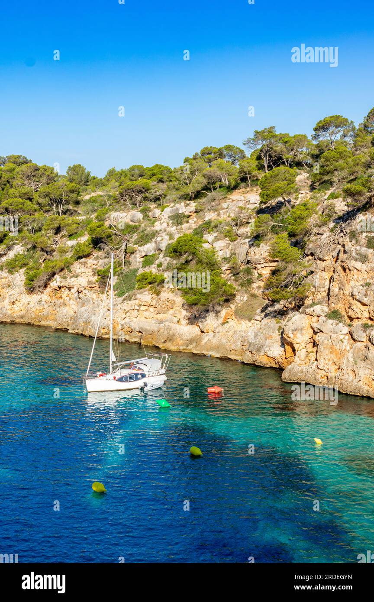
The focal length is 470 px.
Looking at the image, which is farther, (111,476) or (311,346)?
(311,346)

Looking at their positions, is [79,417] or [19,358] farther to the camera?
[19,358]

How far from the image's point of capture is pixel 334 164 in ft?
259

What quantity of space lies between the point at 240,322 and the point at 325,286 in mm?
14527

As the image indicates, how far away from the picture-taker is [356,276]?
178 ft

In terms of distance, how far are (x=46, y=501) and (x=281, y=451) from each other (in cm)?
1821

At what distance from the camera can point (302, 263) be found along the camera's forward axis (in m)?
62.0

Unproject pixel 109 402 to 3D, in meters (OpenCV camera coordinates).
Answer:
(-7.98, 10.48, 48.88)

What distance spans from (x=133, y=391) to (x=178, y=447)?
1556cm

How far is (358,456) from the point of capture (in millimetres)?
36812

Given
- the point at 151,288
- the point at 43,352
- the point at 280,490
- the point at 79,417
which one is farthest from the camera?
the point at 151,288

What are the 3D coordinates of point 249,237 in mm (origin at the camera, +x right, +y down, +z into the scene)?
(10467, -10539, 79188)

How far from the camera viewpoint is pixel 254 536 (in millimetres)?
26453

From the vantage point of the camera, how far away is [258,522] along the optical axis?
27953 millimetres

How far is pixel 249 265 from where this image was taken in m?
75.8

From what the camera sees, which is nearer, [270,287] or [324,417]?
[324,417]

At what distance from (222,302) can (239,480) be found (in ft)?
135

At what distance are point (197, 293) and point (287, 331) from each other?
1819 centimetres

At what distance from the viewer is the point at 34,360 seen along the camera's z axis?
207 feet

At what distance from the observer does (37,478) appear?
107ft

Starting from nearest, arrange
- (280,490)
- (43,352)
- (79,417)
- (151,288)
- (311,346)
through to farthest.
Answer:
(280,490), (79,417), (311,346), (43,352), (151,288)

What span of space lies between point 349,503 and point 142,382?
27.5m

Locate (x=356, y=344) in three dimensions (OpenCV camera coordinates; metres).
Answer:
(18.34, 4.77, 51.34)
